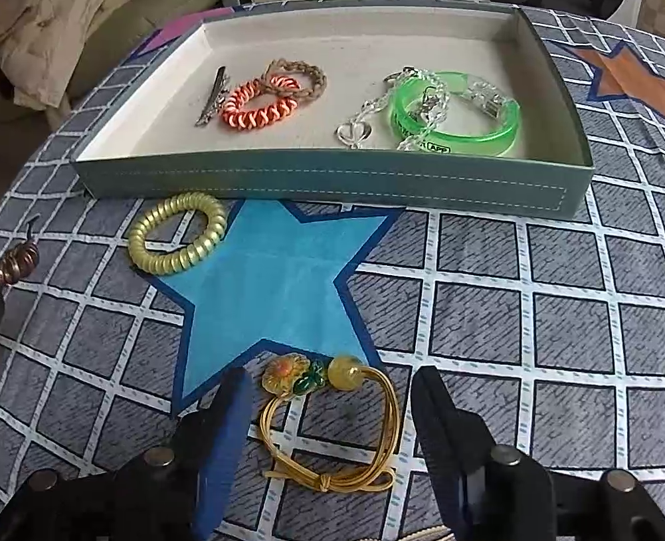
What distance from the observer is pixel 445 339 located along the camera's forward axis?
15.6 cm

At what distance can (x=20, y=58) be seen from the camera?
28.24 inches

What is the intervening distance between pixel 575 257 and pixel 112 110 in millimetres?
300

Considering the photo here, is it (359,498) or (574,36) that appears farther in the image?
(574,36)

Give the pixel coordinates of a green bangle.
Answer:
(454, 120)

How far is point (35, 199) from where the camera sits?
0.879 ft

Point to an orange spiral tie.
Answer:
[258, 106]

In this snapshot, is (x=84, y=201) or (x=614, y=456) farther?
(x=84, y=201)

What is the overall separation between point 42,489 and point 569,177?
20.9 centimetres

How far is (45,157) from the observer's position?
300 mm

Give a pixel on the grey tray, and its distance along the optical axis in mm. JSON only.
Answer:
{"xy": [328, 183], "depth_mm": 193}

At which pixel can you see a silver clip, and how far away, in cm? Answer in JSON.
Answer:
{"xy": [214, 98], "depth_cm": 26.9}

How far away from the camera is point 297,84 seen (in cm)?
25.5

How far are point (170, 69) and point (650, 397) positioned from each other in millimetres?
390

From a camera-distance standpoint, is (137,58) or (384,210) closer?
(384,210)

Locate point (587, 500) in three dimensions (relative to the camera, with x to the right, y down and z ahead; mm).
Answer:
(53, 48, 63)

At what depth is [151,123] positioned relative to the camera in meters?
0.282

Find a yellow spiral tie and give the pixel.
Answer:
[179,234]

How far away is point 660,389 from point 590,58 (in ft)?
0.960

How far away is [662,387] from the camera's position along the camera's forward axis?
125 millimetres

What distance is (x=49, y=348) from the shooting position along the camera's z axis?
0.178 m

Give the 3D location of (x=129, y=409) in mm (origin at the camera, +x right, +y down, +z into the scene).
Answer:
(-89, 61, 156)

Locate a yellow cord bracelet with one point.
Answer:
[341,439]
